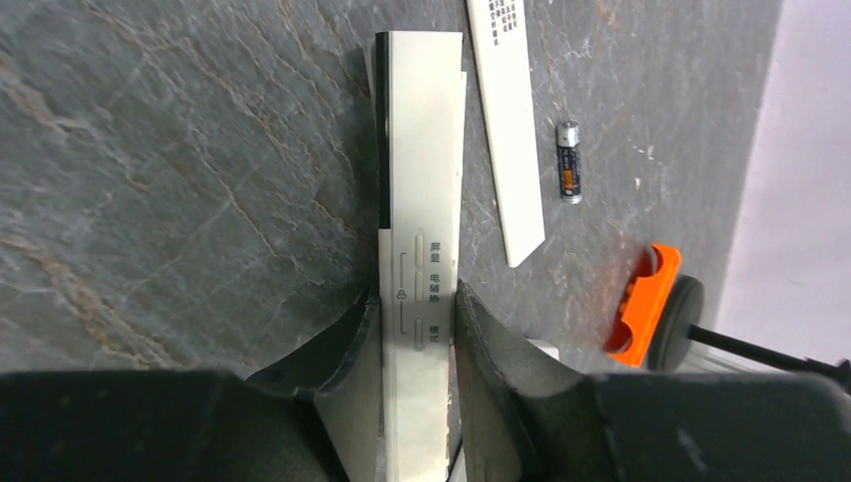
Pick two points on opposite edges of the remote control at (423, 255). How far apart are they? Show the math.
Actual size ≈ 2.3 cm
Edges: (378, 258), (458, 254)
Apparent size = √((458 − 378)² + (258 − 254)²) = 80 px
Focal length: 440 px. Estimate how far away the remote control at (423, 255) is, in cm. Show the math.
Depth = focal length × actual size ÷ apparent size = 440 × 2.3 ÷ 80 = 12.6 cm
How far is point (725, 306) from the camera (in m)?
0.721
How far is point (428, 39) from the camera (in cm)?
10.7
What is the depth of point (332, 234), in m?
0.136
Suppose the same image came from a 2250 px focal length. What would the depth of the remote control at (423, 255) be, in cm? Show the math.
Depth = focal length × actual size ÷ apparent size = 2250 × 2.3 ÷ 80 = 64.7 cm
